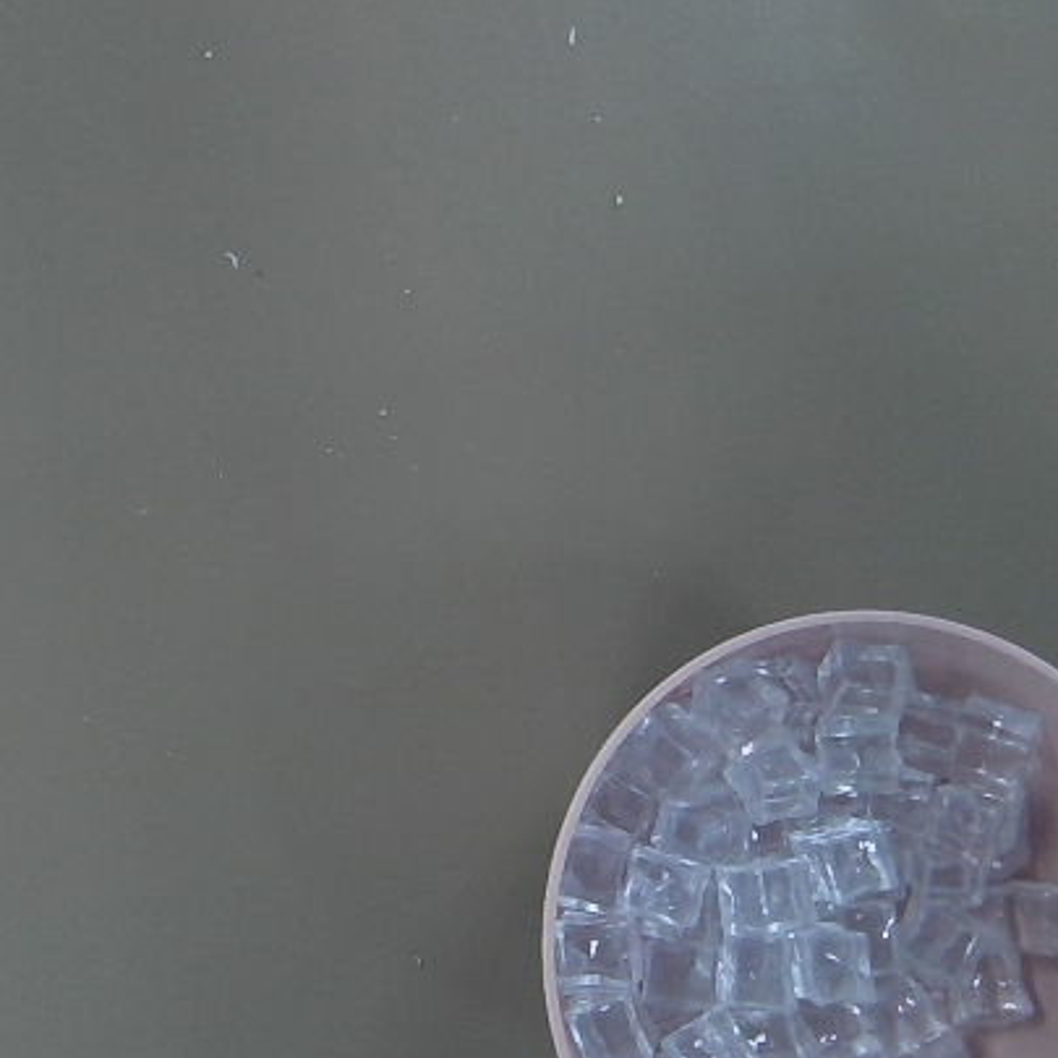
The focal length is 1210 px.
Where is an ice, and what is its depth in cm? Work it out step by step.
Position in the image: (1048, 923)
Edges: (1046, 884), (1046, 954)
Size in pixels = 954 − 884 = 70 px
True size ≈ 2.2 cm
Distance from the camera = focal length × true size ÷ size in pixels = 1210 × 2.2 ÷ 70 = 38.0 cm
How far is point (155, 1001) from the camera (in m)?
0.438
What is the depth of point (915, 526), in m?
0.465
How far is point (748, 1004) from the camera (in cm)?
38.3
